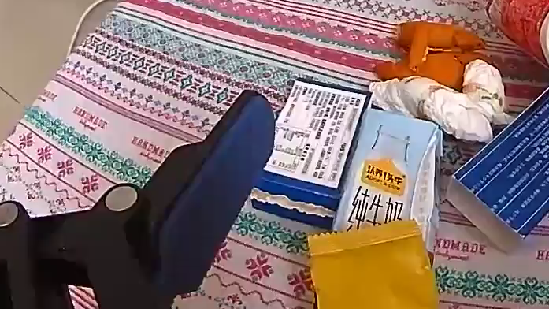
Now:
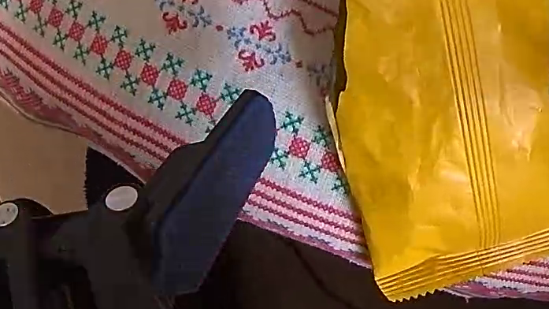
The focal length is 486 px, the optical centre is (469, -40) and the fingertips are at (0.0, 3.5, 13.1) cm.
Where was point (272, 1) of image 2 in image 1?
[286, 302]
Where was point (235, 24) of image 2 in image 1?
out of view
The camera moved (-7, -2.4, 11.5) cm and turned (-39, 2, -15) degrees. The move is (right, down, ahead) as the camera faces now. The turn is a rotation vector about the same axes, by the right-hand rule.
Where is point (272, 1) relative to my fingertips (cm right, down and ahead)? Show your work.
Match in image 1: (286, 302)
Lens distortion: too large to triangulate
Estimated depth ≈ 14.9 cm
Right of the camera ≈ -6.4 cm
Down from the camera ≈ 1.3 cm
Offset = (right, down, depth) - fingertips = (-6.4, 1.3, 14.9) - (0.0, 3.5, 13.1) = (-6.4, -2.2, 1.8) cm
Between the fingers? no
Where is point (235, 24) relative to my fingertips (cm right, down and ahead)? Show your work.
Match in image 1: out of view, so can't triangulate
Estimated depth ≈ 14.3 cm
Right of the camera ≈ -7.6 cm
Down from the camera ≈ 2.1 cm
Offset = (right, down, depth) - fingertips = (-7.6, 2.1, 14.3) - (0.0, 3.5, 13.1) = (-7.6, -1.4, 1.2) cm
Between the fingers? no
